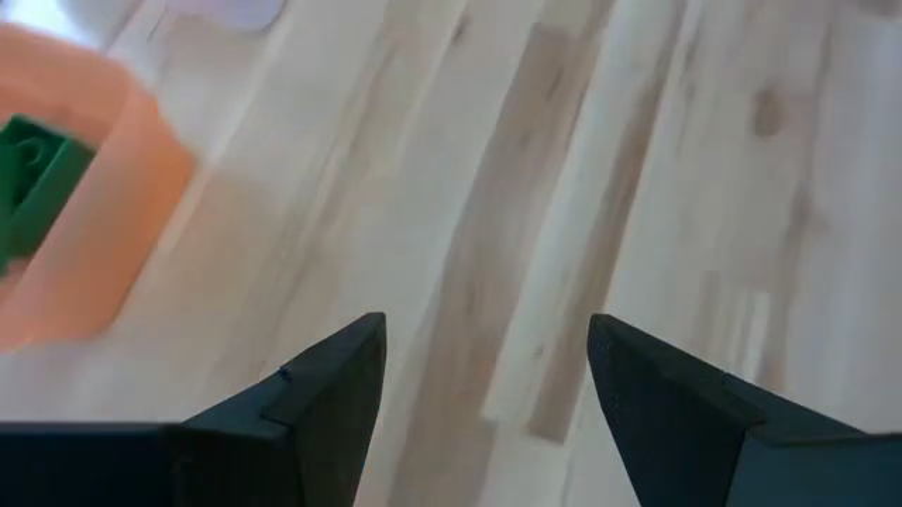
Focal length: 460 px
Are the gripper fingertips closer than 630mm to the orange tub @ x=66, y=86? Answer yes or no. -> Yes.
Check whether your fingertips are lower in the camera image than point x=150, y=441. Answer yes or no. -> No.
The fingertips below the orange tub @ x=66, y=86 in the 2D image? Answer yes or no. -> Yes.
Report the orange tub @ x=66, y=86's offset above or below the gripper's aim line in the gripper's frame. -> 59mm up.
